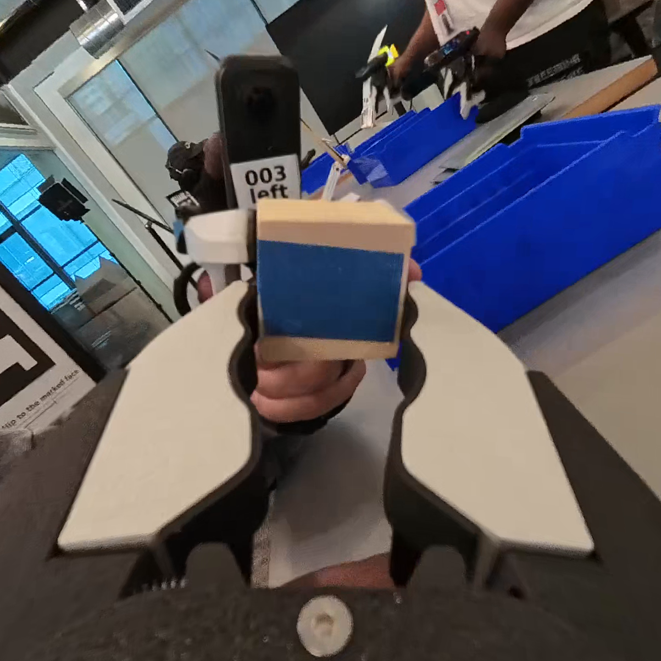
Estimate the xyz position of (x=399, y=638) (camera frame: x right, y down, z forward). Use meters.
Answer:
(0.008, 0.033, 0.049)

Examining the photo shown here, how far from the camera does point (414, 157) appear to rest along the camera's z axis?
1.114 m

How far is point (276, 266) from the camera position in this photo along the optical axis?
0.111 metres

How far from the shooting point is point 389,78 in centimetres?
150.0

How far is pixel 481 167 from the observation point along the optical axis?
1.786 feet

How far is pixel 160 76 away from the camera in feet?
14.995

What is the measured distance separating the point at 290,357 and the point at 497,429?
0.196 ft

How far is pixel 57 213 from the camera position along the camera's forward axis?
351.1 centimetres

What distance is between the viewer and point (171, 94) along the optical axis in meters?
4.638

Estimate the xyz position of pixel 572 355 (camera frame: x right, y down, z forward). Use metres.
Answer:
(0.182, 0.018, 0.331)

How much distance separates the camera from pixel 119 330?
14.360ft

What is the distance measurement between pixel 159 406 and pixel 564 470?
7.1 centimetres

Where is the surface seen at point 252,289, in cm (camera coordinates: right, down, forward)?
(-2.1, -1.1, 12.0)

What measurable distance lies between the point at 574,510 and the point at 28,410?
0.773 metres

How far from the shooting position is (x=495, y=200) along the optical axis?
0.552 metres
